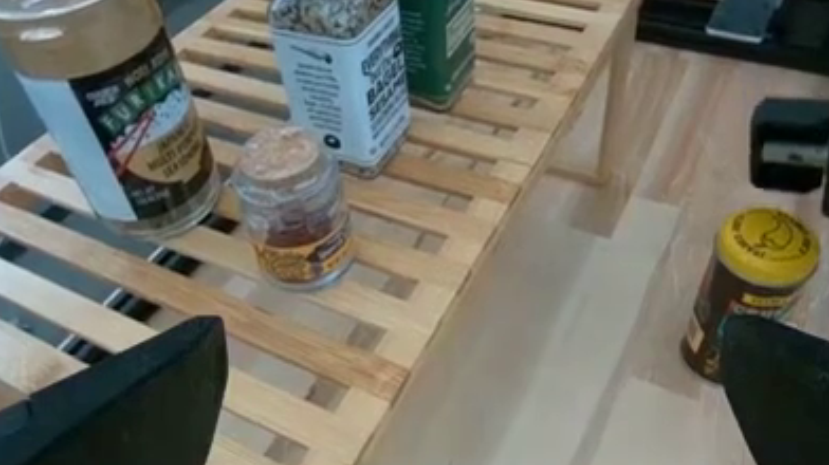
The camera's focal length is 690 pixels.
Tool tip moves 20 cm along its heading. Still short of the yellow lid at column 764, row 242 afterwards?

Yep

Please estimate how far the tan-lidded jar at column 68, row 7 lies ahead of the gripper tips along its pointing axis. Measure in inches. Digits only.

5.8

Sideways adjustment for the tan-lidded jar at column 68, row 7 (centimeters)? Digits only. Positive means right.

-12.2

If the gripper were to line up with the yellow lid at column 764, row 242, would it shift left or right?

right

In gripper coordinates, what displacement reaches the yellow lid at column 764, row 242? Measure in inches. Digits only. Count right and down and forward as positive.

[7.2, 2.7, 9.4]

